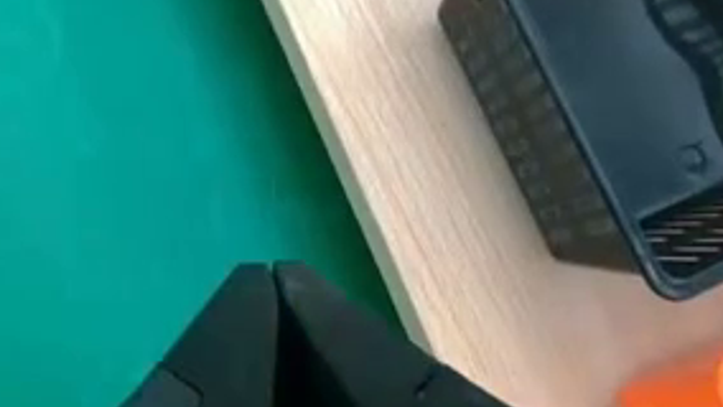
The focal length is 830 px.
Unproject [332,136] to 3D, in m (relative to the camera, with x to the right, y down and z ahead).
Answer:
(-0.010, -0.020, 0.247)

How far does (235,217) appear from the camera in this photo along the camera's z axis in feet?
0.90

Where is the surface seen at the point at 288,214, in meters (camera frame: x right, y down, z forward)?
(-0.025, 0.004, 0.282)

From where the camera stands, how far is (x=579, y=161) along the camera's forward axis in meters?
0.21

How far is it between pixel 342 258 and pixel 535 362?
6.9 cm

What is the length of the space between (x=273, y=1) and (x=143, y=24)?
0.06 metres

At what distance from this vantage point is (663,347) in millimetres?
269

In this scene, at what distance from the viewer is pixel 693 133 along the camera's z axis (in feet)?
0.95

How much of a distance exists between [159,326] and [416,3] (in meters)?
0.13

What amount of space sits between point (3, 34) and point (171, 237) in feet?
0.29

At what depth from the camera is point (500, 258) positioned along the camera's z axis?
0.26 metres

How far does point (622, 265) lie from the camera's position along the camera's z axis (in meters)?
0.22

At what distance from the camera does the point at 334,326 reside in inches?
3.40

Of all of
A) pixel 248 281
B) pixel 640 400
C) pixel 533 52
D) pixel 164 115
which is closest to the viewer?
pixel 248 281

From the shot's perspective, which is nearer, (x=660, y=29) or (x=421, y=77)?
(x=421, y=77)

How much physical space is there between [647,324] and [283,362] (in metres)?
0.20

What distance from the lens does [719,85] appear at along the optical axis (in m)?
0.30

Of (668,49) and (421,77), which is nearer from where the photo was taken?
(421,77)

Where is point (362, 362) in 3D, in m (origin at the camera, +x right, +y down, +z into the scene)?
(0.000, 0.014, 0.078)

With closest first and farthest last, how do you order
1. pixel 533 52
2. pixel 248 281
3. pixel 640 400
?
pixel 248 281, pixel 533 52, pixel 640 400

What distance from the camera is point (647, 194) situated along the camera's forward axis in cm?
27.8

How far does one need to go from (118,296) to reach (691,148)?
18.7cm

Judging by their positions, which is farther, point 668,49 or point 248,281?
point 668,49
